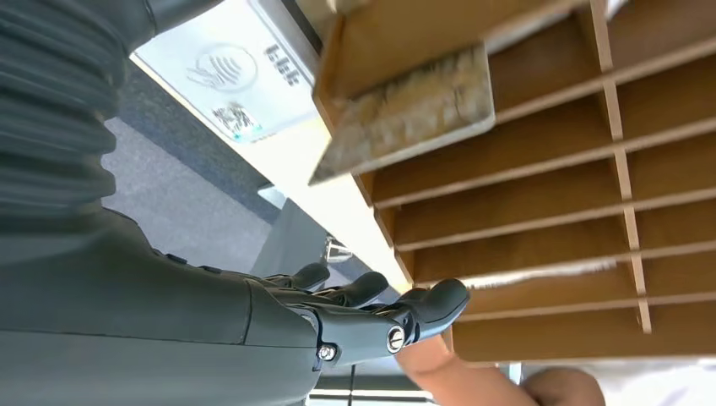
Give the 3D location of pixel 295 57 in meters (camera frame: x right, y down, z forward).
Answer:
(-0.030, -0.074, 0.179)

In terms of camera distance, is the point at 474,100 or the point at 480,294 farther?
the point at 480,294

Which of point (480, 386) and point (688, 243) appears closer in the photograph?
point (688, 243)

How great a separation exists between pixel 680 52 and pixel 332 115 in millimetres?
112

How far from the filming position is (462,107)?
0.295 feet

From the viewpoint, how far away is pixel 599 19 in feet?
0.35

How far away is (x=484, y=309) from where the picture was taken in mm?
187

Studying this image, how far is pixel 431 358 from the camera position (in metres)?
0.51

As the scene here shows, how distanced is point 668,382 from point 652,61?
24.90 inches

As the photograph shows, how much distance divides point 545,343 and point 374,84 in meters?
0.16

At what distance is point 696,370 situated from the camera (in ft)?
1.75

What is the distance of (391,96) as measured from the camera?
0.407 ft

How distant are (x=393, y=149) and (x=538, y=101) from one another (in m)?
0.06

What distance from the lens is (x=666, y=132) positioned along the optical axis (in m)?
0.12

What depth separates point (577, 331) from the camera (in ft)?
0.61

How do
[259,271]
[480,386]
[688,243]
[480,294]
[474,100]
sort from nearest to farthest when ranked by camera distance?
[474,100] < [688,243] < [480,294] < [480,386] < [259,271]

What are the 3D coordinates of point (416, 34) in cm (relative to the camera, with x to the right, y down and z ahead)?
(2.3, -6.7, 14.1)
